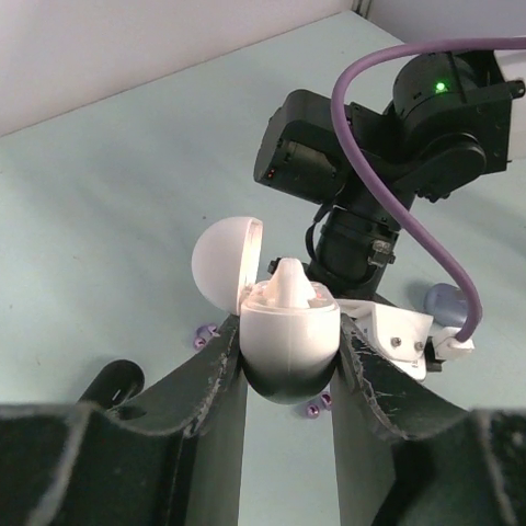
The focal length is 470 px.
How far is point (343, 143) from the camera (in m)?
0.28
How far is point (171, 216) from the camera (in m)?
0.54
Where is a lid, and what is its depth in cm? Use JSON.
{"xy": [225, 254], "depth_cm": 11.6}
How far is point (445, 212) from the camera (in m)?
0.63
